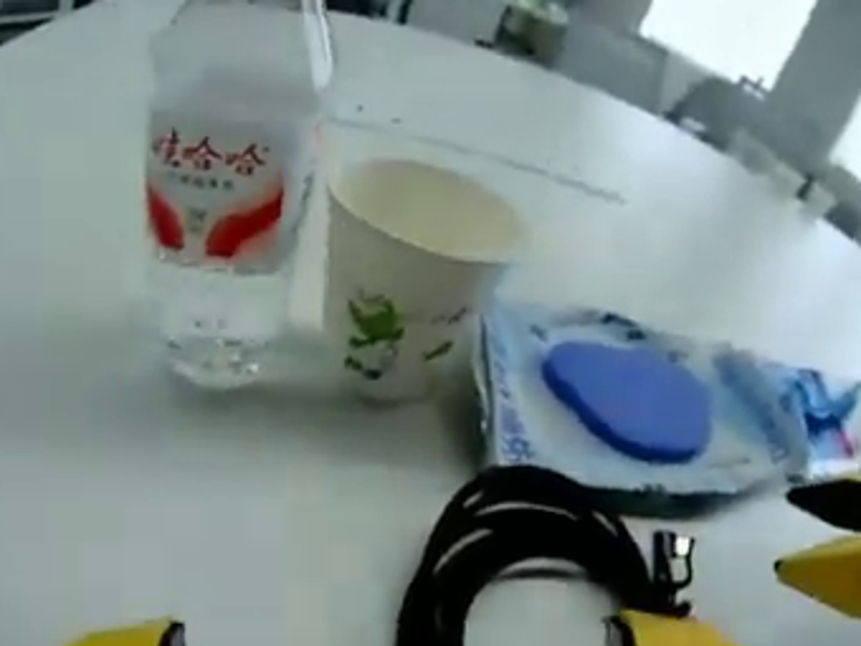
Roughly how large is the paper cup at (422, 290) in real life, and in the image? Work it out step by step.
Real size ~ 9.4 cm
Opposite edges: (417, 396), (428, 165)
Apparent size = sqrt((428 - 417)**2 + (396 - 165)**2) = 231 px
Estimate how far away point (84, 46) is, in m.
0.465
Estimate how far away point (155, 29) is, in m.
0.543
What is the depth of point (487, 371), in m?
0.221
